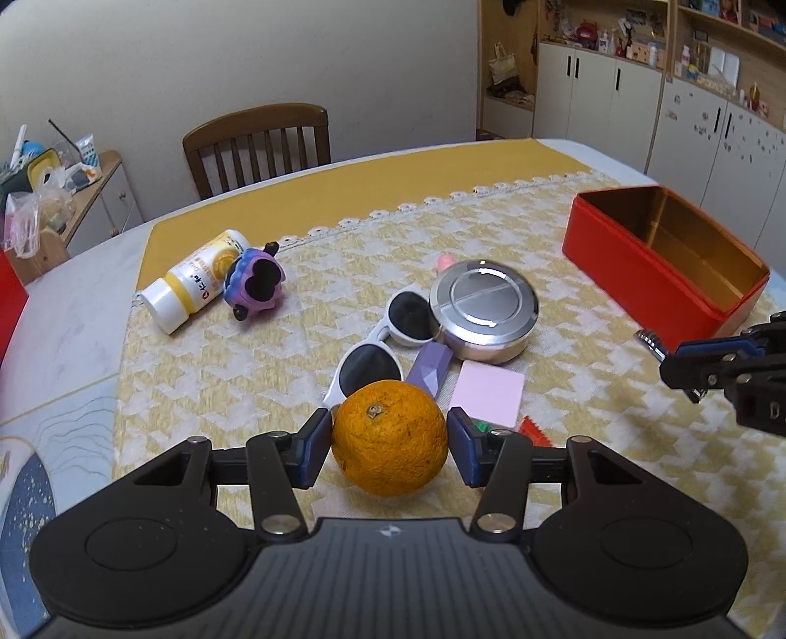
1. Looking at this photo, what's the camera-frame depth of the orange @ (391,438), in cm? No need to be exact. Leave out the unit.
14
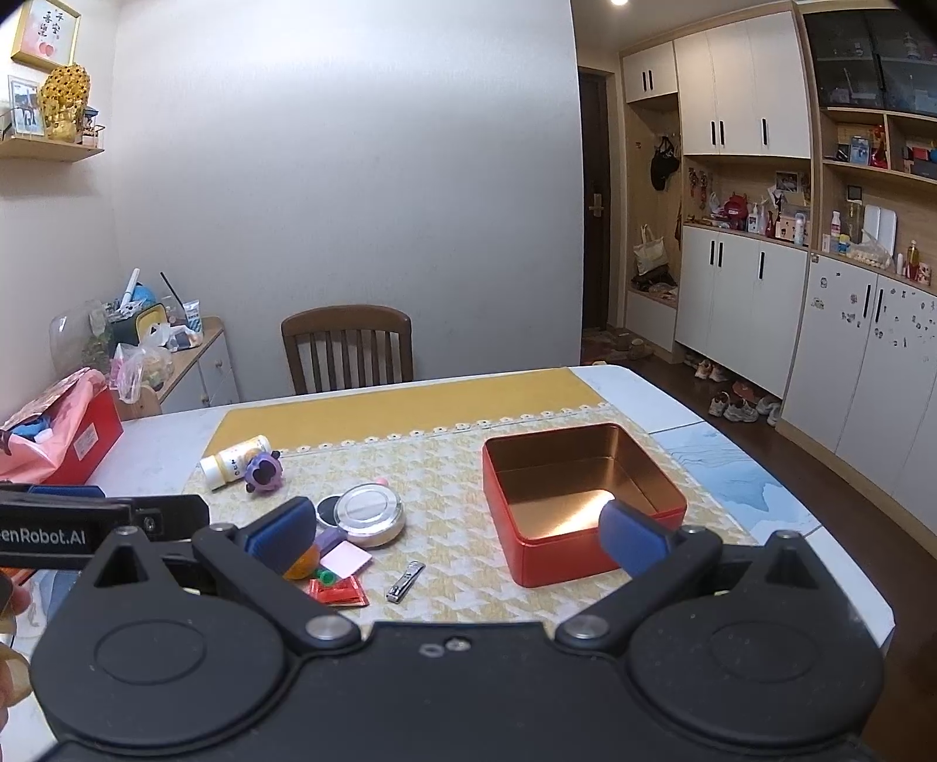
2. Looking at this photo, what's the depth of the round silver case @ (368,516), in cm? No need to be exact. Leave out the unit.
44
